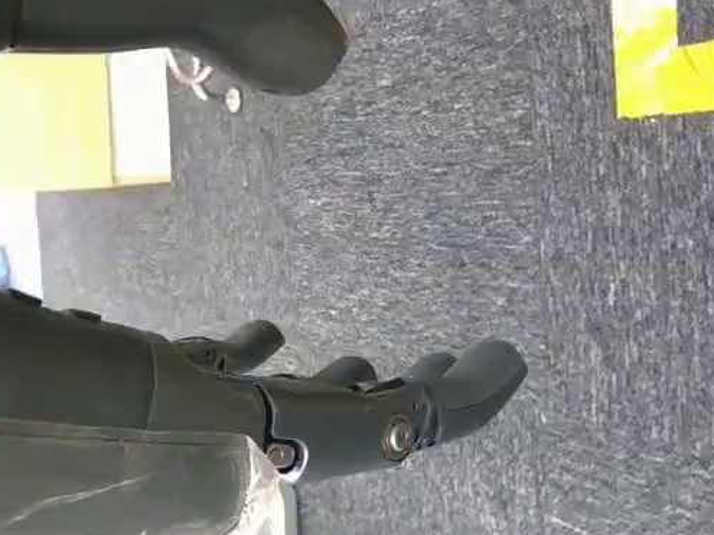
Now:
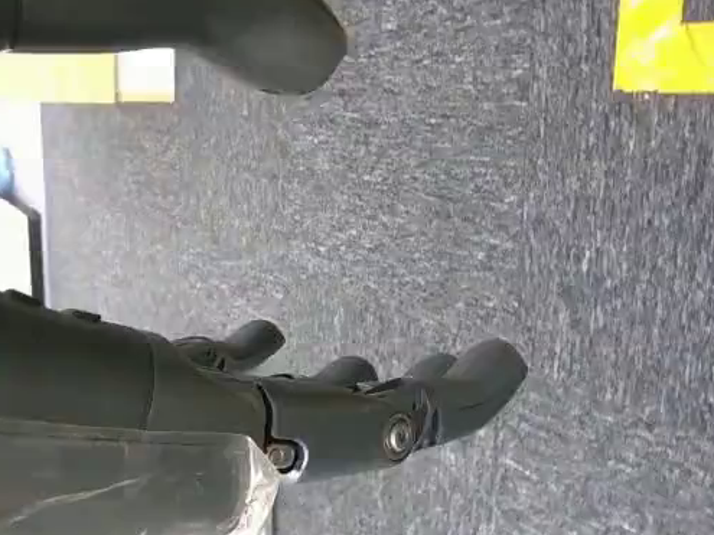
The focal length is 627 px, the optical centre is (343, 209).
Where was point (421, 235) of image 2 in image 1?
[437, 287]
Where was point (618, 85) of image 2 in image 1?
[622, 113]
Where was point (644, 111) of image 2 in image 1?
[652, 136]
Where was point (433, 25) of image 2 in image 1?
[429, 76]
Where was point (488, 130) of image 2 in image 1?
[495, 173]
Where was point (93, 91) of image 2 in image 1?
[89, 176]
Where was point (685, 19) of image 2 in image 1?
[682, 42]
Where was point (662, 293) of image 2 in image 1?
[697, 318]
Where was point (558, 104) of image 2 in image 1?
[564, 139]
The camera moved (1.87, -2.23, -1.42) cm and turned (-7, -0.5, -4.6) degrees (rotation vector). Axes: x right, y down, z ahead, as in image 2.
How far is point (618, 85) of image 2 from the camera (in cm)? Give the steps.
In image 1: (622, 113)
Lens distortion: small
Without the rotation = (622, 113) rotated by (7, 0.5, 4.6) degrees = (646, 56)
Parallax in y = 56 - 85 = -29 px
Pixels from centre = 56 - 209 = -153 px
Depth = (focal length * move down - pixels from centre * move ahead) / parallax = (627 * (-2.23) - (-153) * (-1.42)) / (-29) = (-1398.21 - 217.26) / (-29) = -1615.47 / (-29) = 55.7 cm
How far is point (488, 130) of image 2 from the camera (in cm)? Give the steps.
In image 1: (495, 173)
Lens distortion: small
Without the rotation = (495, 173) rotated by (7, 0.5, 4.6) degrees = (508, 108)
Parallax in y = 108 - 130 = -22 px
Pixels from centre = 108 - 209 = -101 px
Depth = (focal length * move down - pixels from centre * move ahead) / parallax = (627 * (-2.23) - (-101) * (-1.42)) / (-22) = (-1398.21 - 143.42) / (-22) = -1541.63 / (-22) = 70.1 cm
